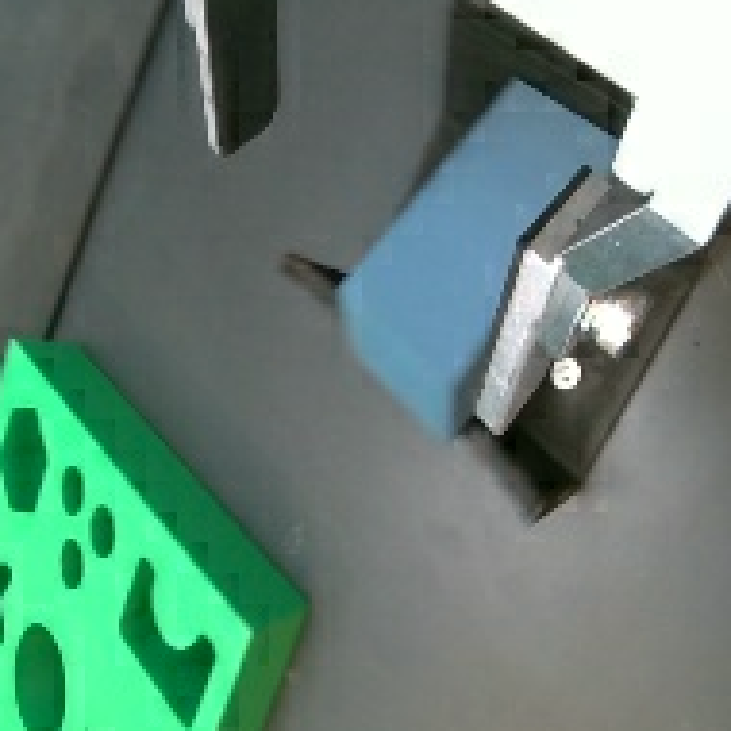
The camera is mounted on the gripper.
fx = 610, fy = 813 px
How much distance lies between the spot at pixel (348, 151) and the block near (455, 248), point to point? Going straight from the spot at pixel (348, 151) to the block near (455, 248) covers 12cm.
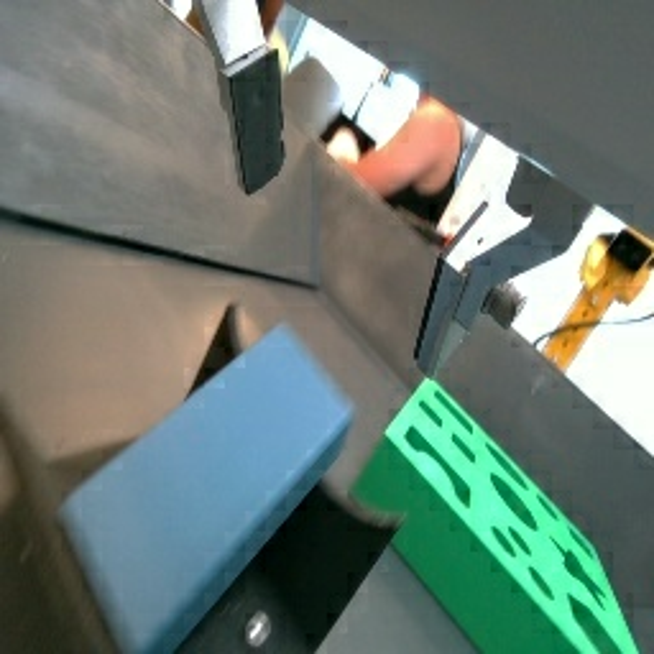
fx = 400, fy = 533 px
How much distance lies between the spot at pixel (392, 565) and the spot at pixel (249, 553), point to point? Going straight from the spot at pixel (392, 565) to the spot at pixel (249, 553) covers 17cm.
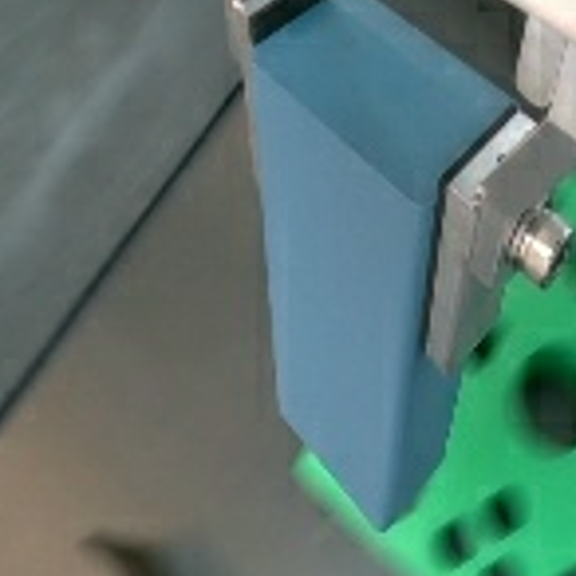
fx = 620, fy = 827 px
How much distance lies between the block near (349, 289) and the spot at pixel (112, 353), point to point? Going straight from the block near (349, 289) to the spot at pixel (112, 353) covers 42cm.
